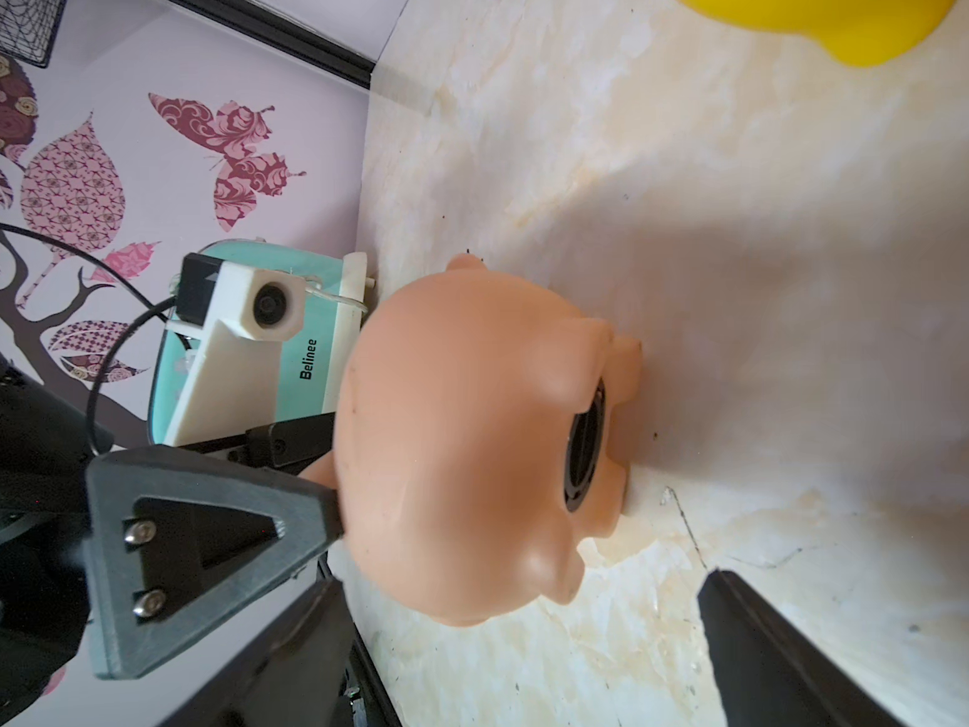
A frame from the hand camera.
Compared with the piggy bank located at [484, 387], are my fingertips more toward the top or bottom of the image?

bottom

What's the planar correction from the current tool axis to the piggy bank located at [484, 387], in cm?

left: 1.2 cm and up: 3.1 cm

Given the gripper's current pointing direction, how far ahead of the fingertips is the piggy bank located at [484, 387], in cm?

about 3.7 cm

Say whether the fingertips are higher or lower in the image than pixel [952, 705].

higher

